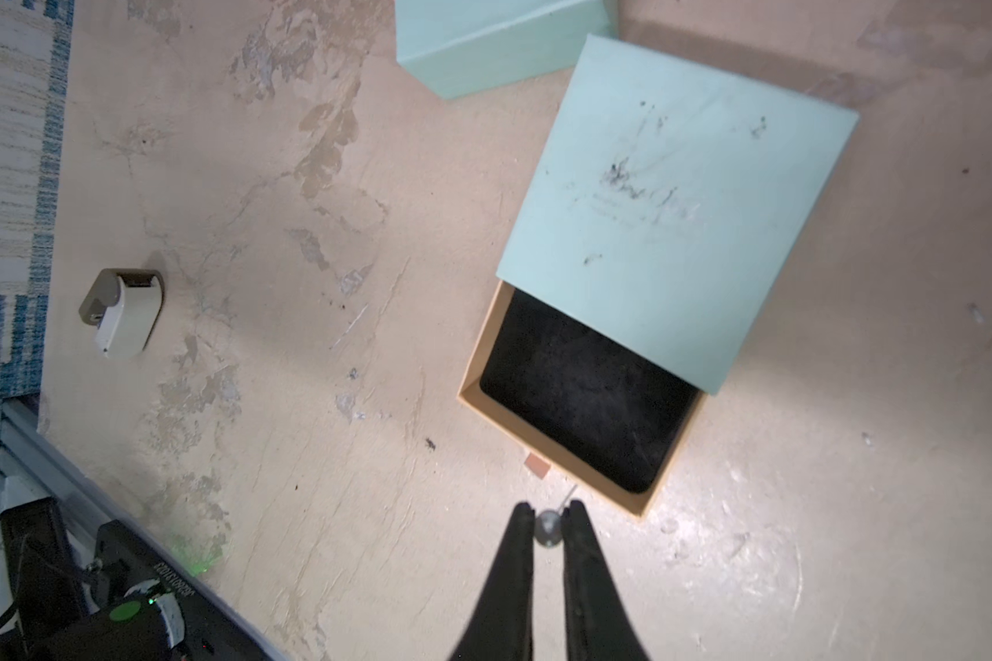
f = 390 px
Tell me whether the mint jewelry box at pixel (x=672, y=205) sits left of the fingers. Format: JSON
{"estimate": false}
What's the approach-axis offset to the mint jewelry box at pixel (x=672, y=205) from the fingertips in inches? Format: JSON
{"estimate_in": 2.9}
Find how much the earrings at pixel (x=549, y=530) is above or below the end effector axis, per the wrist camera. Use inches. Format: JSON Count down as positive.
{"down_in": -0.2}
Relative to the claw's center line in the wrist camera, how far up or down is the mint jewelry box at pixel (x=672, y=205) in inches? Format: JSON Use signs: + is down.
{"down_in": -2.3}
